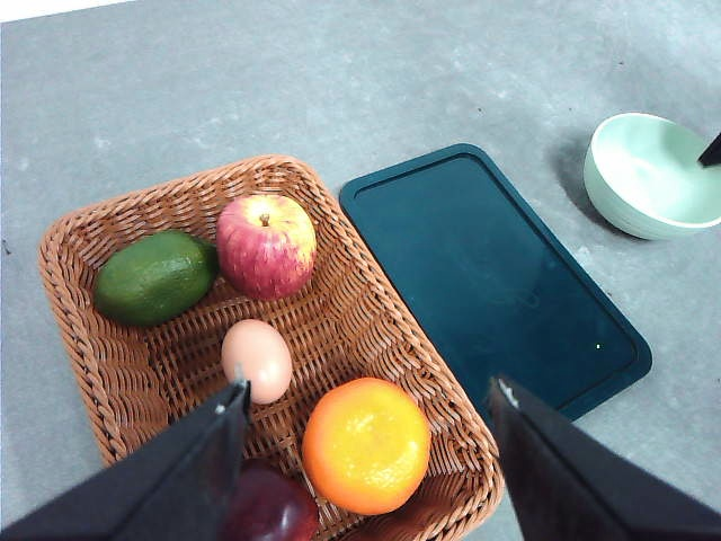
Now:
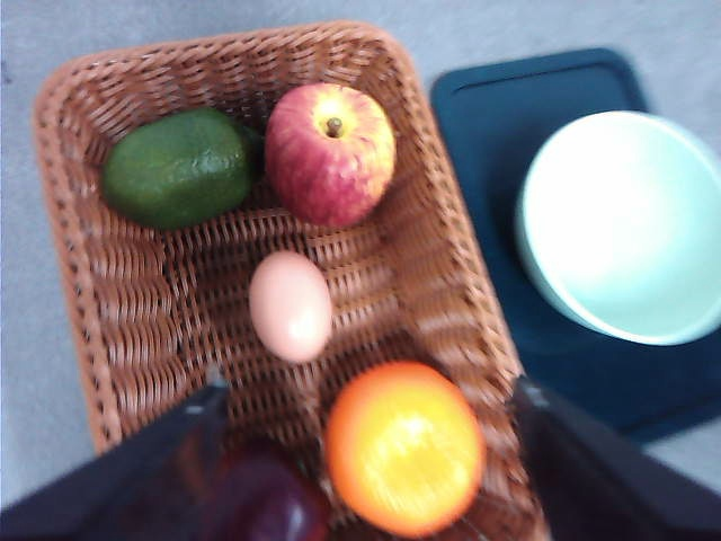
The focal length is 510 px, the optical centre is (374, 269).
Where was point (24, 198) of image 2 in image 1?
[28, 334]
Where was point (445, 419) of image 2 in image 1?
[392, 406]
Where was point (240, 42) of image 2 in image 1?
[186, 182]
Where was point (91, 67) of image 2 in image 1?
[79, 217]
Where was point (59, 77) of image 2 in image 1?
[55, 227]
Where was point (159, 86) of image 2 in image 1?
[130, 223]
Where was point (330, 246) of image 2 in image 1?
[282, 317]
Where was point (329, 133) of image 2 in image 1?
[262, 224]
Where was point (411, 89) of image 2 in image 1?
[319, 189]
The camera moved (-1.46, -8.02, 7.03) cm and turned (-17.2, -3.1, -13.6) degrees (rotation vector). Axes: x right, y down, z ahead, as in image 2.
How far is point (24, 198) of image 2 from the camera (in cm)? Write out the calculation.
Same point in image 1: (28, 334)
Lens distortion: small
Without the rotation = (28, 334) rotated by (17.2, 3.1, 13.6) degrees = (70, 101)
Shift in y = 101 - 198 = -97 px
Pixels from centre = 101 - 269 = -168 px
Depth = (focal length * move down - pixels from centre * move ahead) / shift = (510 * (-8.02) - (-168) * 7.03) / (-97) = (-4090.2 - (-1181.04)) / (-97) = -2909.16 / (-97) = 30.0 cm
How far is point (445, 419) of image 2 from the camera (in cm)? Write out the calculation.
Same point in image 1: (392, 406)
Lens distortion: small
Without the rotation = (392, 406) rotated by (17.2, 3.1, 13.6) degrees = (405, 255)
Shift in y = 255 - 419 = -164 px
Pixels from centre = 255 - 269 = -14 px
Depth = (focal length * move down - pixels from centre * move ahead) / shift = (510 * (-8.02) - (-14) * 7.03) / (-164) = (-4090.2 - (-98.42)) / (-164) = -3991.78 / (-164) = 24.3 cm
